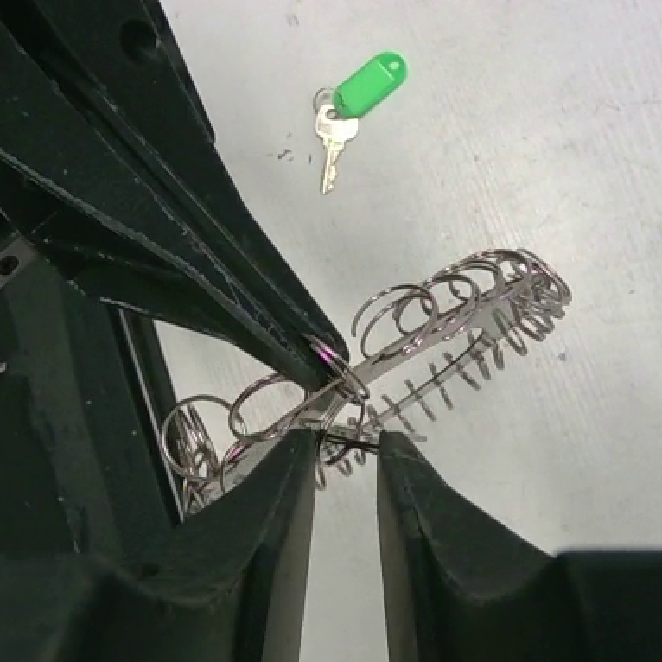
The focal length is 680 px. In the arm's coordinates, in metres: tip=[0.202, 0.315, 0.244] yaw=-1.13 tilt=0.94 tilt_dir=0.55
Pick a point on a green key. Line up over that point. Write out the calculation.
Green key: at (372, 83)
Where the gripper would land: (357, 438)
Error right in the picture ~ -0.022 m, after correcting for the viewing angle (in raw pixels, the point is right of the landing spot)
Error up in the picture ~ 0.193 m
Picture right, in the arm's axes = (cos(yaw), sin(yaw)) = (cos(-1.13), sin(-1.13)) = (0.427, -0.904)
Picture up, in the arm's axes = (-sin(yaw), cos(yaw)) = (0.904, 0.427)
Move = error right * picture right + error up * picture up = -0.022 * (0.427, -0.904) + 0.193 * (0.904, 0.427) = (0.165, 0.102) m
Target = tip + move = (0.202, 0.315) + (0.165, 0.102) = (0.367, 0.417) m
Length of the move = sqrt(0.165**2 + 0.102**2) = 0.194 m
Lined up before the move (within 0.02 m)? 0.194 >= 0.02, so no
